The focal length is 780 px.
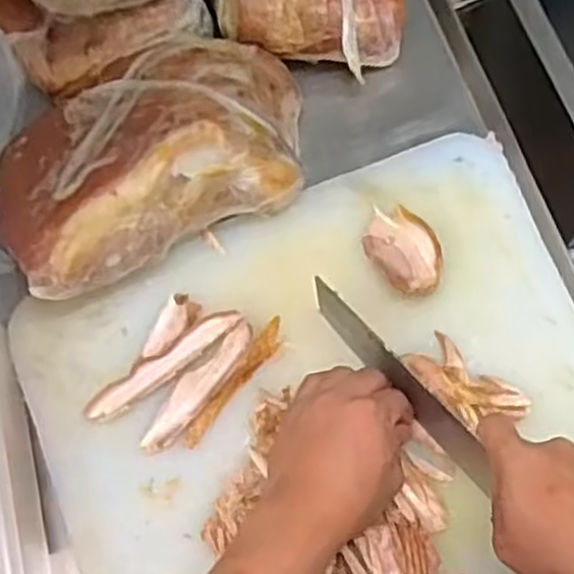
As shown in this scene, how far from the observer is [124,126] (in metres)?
0.564

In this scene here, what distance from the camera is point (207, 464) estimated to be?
1.789ft

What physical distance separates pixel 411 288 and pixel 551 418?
13.6 cm

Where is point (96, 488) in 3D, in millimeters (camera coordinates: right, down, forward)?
(-133, 141, 547)

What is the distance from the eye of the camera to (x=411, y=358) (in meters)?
0.549

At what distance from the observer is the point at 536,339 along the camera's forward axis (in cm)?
54.4

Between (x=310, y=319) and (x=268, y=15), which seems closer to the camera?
(x=310, y=319)

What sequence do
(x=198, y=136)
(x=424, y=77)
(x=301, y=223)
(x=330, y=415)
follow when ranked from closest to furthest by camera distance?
1. (x=330, y=415)
2. (x=198, y=136)
3. (x=301, y=223)
4. (x=424, y=77)

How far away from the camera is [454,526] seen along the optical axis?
506 millimetres

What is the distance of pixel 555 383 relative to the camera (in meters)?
0.534

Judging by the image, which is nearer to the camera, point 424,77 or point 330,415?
point 330,415

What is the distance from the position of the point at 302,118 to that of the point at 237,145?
12.2cm

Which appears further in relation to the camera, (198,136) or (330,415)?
(198,136)

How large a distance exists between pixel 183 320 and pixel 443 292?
18.8cm

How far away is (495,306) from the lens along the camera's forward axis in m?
0.555

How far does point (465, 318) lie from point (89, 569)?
31.6cm

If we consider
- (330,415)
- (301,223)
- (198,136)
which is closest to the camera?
(330,415)

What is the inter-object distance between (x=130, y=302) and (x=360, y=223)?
17.7 centimetres

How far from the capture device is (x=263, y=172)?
56.5 cm

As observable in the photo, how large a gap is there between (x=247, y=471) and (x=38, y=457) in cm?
15.5

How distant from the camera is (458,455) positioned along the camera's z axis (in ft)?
1.710

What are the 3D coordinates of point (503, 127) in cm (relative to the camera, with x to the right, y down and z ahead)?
(17.2, -12.4, 62.7)

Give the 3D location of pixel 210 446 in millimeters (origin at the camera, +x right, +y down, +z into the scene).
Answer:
(-54, 113, 550)
